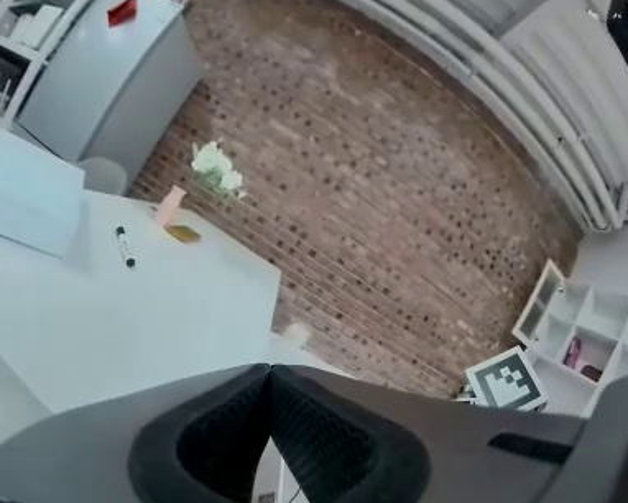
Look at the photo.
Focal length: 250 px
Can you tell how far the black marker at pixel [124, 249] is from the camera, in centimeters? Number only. 38.6
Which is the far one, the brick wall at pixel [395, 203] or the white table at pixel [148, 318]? brick wall
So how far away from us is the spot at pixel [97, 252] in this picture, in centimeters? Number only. 31.6
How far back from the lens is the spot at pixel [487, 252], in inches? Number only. 67.3
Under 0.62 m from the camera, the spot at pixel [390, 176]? no
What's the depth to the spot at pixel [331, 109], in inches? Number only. 56.0
